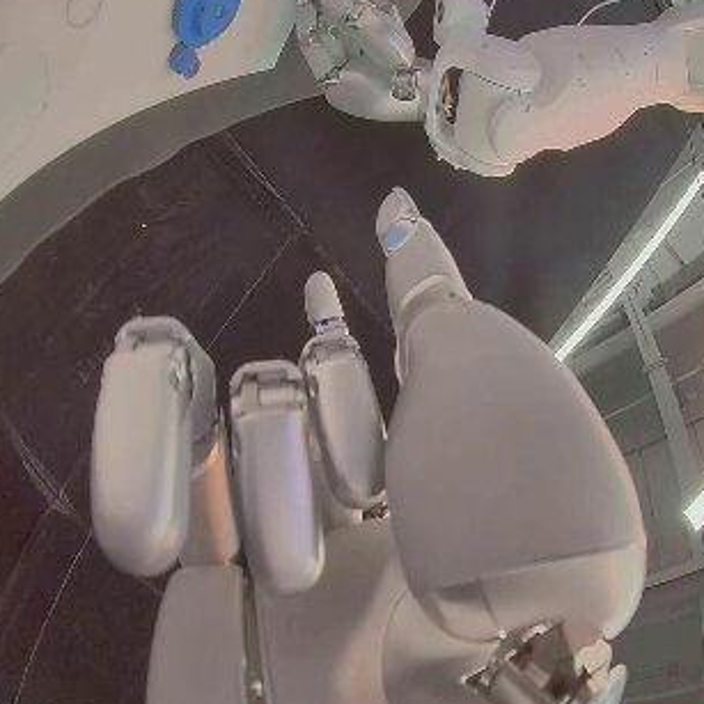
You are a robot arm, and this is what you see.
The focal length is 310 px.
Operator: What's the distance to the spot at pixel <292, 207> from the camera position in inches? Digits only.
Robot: 37.5
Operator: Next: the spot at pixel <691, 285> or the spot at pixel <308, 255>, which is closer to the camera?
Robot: spot at pixel <308, 255>
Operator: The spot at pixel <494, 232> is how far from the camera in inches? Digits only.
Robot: 39.6
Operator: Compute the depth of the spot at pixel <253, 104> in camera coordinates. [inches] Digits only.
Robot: 14.0
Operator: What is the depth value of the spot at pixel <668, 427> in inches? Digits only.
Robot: 53.2
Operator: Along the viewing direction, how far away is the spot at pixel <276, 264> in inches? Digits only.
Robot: 34.9
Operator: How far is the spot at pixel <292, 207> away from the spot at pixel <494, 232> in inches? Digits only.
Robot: 27.9
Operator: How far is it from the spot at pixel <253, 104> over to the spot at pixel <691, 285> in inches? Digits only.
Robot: 136.7
